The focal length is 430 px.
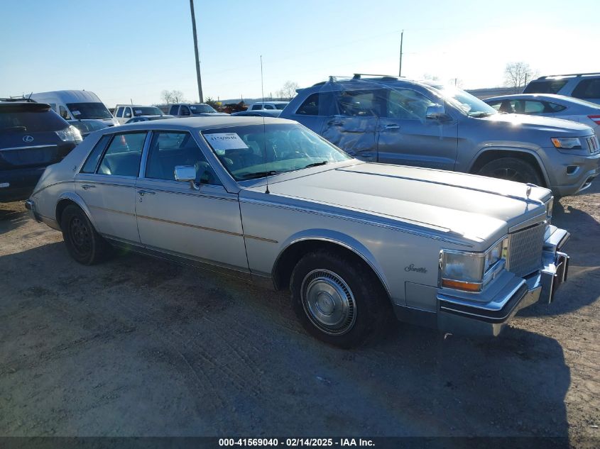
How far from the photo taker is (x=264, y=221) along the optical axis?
124 inches

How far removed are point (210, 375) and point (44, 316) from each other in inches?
73.9

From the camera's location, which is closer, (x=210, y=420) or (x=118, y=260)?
(x=210, y=420)

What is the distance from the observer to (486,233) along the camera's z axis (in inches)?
96.5

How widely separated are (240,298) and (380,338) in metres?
1.41

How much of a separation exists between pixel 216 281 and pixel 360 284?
6.69ft

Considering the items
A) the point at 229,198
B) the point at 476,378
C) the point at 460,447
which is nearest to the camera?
the point at 460,447

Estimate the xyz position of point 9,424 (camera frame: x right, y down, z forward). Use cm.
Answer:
(-167, 115, 246)

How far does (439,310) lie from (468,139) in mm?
3921

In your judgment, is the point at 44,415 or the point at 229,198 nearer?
the point at 44,415

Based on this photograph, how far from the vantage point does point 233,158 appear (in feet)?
11.9

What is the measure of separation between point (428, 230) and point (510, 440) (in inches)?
46.0

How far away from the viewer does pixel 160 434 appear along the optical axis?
2346 millimetres

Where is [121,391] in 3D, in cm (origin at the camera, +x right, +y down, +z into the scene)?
(-113, 105, 271)

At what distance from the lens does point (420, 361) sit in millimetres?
2939

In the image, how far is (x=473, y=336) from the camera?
8.27 feet

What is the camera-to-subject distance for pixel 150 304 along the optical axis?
154 inches

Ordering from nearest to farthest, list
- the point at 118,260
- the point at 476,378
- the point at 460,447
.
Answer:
the point at 460,447, the point at 476,378, the point at 118,260

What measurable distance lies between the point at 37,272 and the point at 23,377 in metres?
2.21

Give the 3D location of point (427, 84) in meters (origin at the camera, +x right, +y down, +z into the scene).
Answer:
(1.89, -2.08, 6.36)

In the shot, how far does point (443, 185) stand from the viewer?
3.38m

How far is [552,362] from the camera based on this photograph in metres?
2.85
